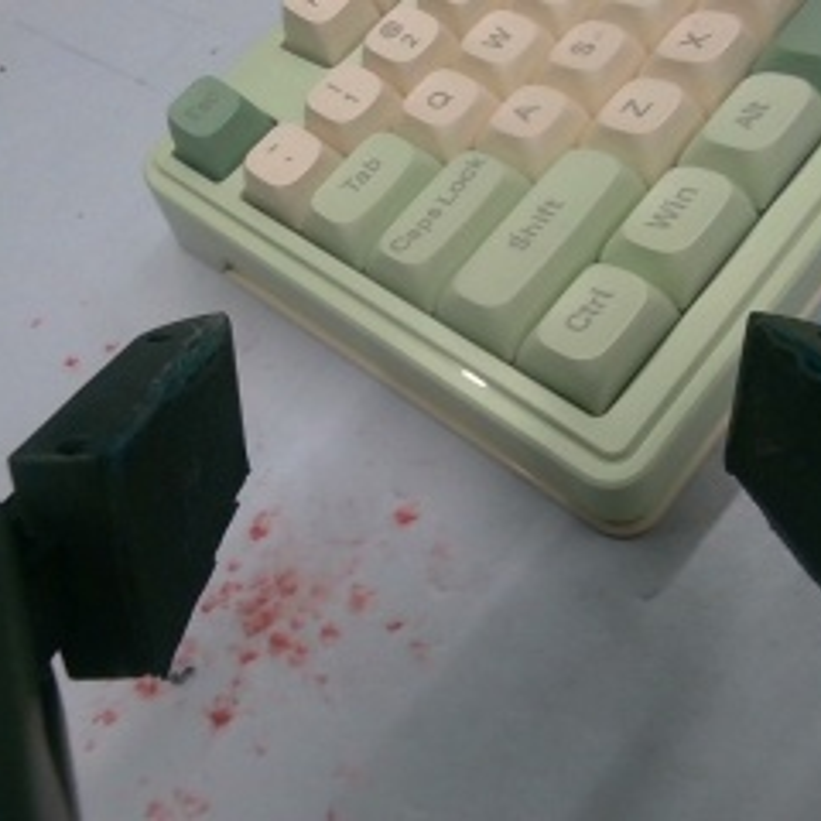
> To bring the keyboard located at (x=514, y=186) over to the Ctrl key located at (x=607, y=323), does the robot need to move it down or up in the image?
Down.
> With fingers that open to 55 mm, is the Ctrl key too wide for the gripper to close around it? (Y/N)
N.
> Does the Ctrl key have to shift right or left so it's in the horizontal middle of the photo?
Left.
